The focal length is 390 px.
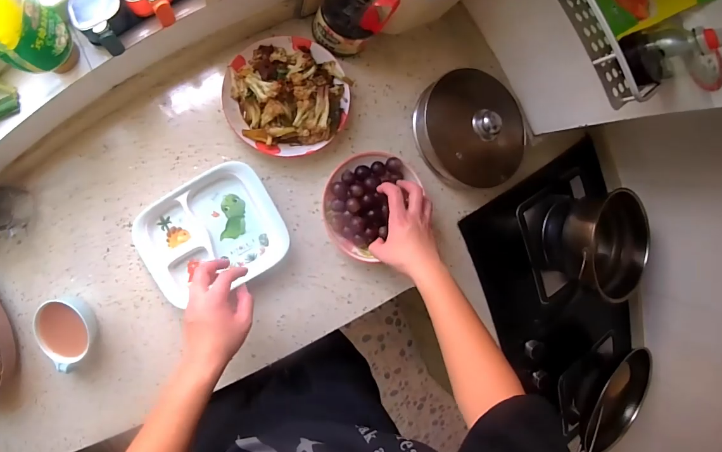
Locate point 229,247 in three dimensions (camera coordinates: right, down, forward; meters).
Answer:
(-0.216, 0.035, 0.621)

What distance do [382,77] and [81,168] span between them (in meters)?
0.566

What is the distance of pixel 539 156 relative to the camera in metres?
0.775

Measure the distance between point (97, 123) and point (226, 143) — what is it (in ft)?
0.752

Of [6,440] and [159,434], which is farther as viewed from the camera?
[6,440]

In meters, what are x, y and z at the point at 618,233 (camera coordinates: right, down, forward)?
(0.598, 0.007, 0.756)

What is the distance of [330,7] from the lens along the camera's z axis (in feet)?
1.694

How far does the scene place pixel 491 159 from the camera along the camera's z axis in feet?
2.370

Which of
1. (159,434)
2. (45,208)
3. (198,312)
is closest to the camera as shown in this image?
(159,434)

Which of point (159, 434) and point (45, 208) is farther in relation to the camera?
point (45, 208)

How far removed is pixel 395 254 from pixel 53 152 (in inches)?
23.47

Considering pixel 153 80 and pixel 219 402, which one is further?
pixel 219 402

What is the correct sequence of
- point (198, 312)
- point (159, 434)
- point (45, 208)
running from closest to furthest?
point (159, 434), point (198, 312), point (45, 208)

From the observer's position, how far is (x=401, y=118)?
69.2 centimetres

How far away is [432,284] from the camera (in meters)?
0.534

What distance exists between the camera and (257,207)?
0.621m

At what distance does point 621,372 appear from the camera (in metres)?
0.811

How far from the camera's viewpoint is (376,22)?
56.9 centimetres

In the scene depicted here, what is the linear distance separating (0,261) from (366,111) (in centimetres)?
76.4

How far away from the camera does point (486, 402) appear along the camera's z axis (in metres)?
0.420

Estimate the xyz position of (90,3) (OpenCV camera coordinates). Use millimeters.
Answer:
(-324, -298, 352)

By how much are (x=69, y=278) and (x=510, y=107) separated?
881 millimetres

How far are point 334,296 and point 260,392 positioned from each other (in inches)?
8.44
